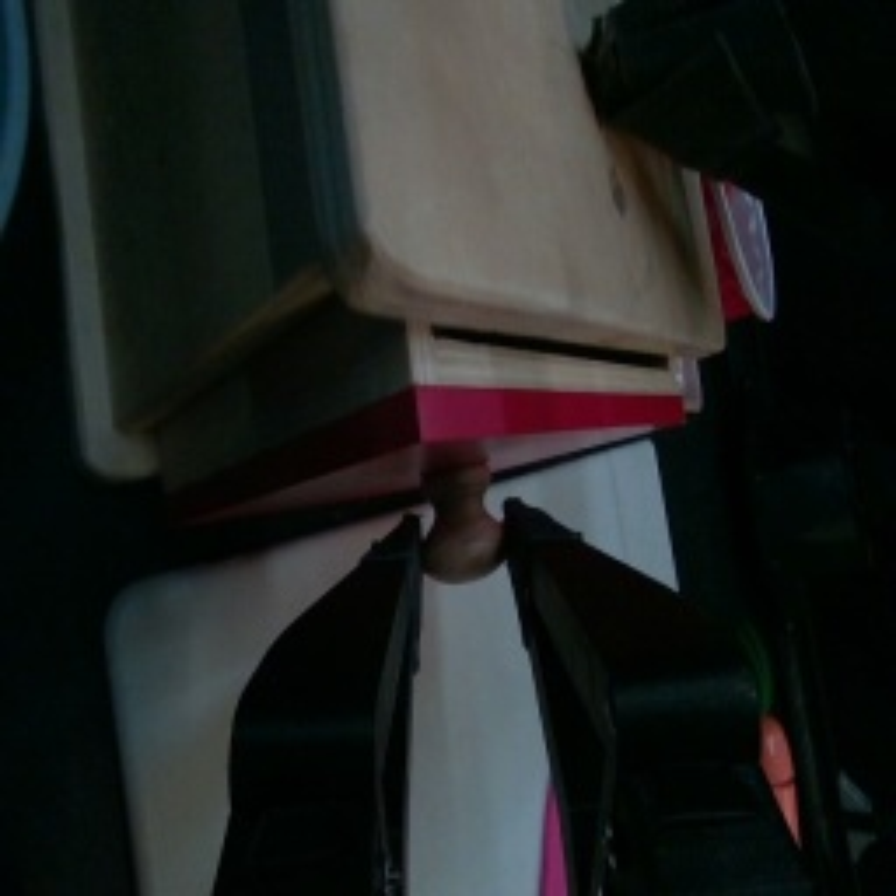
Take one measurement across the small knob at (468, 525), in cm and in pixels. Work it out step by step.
Actual size ≈ 1.7 cm
Endpoints: (432, 525), (502, 525)
Size in pixels = 502 − 432 = 70 px
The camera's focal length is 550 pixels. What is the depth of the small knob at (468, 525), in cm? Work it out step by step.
Distance from the camera = focal length × actual size ÷ size in pixels = 550 × 1.7 ÷ 70 = 13.4 cm
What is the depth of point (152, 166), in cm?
10.1
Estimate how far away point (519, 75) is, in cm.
10.2
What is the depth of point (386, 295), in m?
0.07
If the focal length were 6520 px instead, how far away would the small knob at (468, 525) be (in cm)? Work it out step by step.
Distance from the camera = focal length × actual size ÷ size in pixels = 6520 × 1.7 ÷ 70 = 158.3 cm
